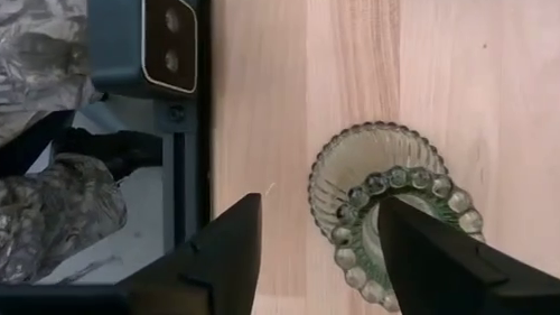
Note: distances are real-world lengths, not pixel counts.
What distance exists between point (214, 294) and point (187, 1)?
15.0 cm

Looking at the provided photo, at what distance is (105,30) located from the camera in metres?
0.142

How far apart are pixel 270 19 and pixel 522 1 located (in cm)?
12.1

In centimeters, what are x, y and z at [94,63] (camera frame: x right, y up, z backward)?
(-7.3, 3.7, -14.4)

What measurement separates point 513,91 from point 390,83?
57 millimetres

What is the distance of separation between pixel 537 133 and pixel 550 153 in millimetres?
11

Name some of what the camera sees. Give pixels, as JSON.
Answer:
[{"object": "ribbed olive-green glass holder", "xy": [374, 156]}]

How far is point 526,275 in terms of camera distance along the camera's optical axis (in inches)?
2.37

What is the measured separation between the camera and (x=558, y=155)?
165 millimetres

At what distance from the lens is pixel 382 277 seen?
0.351 ft

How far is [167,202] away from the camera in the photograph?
19.8cm

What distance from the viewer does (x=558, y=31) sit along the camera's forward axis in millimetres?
163

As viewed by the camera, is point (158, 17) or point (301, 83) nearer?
point (158, 17)

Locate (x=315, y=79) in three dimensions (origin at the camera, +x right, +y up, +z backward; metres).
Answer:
(0.018, 0.040, -0.185)

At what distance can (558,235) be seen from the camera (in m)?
0.166

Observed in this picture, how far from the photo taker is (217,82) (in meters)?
0.195

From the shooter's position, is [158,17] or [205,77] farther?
[205,77]

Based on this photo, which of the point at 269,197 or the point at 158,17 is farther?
the point at 269,197
